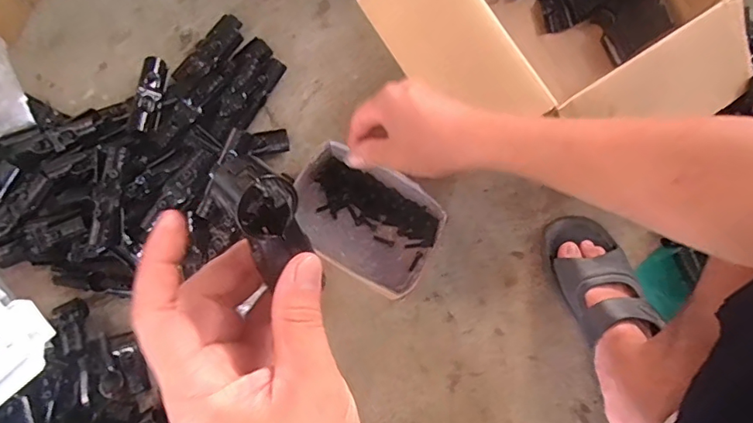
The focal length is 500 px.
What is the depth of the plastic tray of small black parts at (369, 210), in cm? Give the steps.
Edges: (297, 177), (428, 256)
Physical size ≈ 21.0 cm
Apparent size = √((428 - 297)² + (256 - 177)²) = 153 px
Distance from the camera = focal length · physical size / apparent size = 500 · 21.0 / 153 = 68.6 cm
